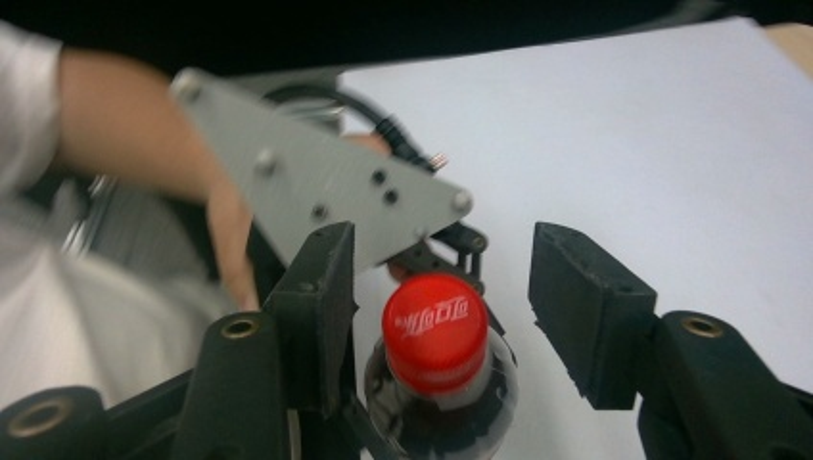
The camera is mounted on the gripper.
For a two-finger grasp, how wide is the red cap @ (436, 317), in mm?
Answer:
I'd put it at 31 millimetres.
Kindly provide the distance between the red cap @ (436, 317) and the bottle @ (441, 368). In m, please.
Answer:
That's roughly 0.015 metres.
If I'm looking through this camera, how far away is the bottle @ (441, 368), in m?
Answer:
The depth is 0.121 metres.
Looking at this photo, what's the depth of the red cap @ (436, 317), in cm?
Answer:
Depth: 12.8 centimetres.
